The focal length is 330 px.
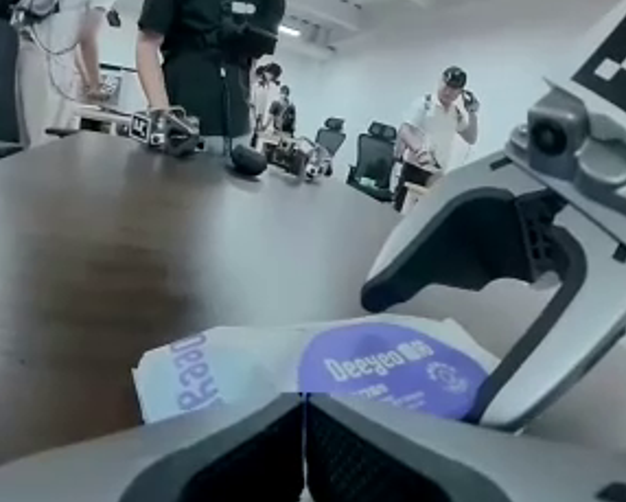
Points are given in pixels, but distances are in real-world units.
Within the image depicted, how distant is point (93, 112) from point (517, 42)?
3187 mm

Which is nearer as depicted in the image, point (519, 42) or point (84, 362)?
point (84, 362)

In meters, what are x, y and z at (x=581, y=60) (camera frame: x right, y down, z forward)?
(1.960, -1.340, 1.796)

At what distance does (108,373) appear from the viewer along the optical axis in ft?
0.456

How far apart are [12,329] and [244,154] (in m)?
0.629

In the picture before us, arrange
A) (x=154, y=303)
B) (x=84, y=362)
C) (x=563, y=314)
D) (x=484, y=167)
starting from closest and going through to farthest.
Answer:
(x=563, y=314)
(x=84, y=362)
(x=484, y=167)
(x=154, y=303)

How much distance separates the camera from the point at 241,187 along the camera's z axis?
59.8cm

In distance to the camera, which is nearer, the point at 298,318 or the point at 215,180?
the point at 298,318

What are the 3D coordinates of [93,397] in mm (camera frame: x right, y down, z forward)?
(-96, 66, 124)

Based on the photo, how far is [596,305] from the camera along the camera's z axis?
101 millimetres

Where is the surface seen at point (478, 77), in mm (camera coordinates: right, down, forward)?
(1535, -1569, 2633)

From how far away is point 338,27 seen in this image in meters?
4.676

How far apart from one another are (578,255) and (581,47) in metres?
2.887

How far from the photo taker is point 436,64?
10.058 ft

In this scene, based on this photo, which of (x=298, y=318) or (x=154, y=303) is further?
(x=298, y=318)

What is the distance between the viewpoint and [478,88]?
8.671 ft

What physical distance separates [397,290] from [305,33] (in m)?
5.750

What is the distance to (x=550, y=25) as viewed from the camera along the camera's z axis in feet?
6.387

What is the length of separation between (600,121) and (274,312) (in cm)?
22.0

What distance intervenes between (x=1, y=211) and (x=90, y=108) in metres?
1.750

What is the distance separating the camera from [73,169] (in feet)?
1.350

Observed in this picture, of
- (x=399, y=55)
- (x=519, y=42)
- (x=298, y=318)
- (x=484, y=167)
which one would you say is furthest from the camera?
(x=399, y=55)

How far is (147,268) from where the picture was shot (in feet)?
0.785
